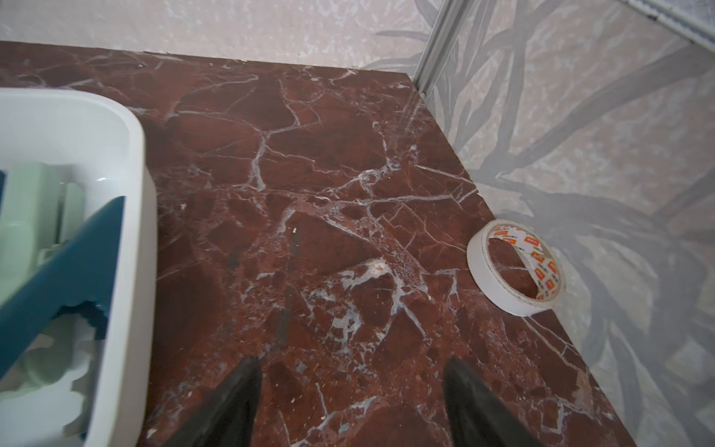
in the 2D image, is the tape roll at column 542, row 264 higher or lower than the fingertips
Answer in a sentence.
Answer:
The tape roll at column 542, row 264 is higher in the 2D image.
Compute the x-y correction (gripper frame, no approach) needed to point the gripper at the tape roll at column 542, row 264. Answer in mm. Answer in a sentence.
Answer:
The sideways and vertical offset from the gripper's axis to the tape roll at column 542, row 264 is 210 millimetres right and 71 millimetres down.
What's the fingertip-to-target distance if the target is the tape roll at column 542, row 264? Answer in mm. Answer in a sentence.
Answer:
The gap between the jaw tips and the tape roll at column 542, row 264 is about 277 millimetres.
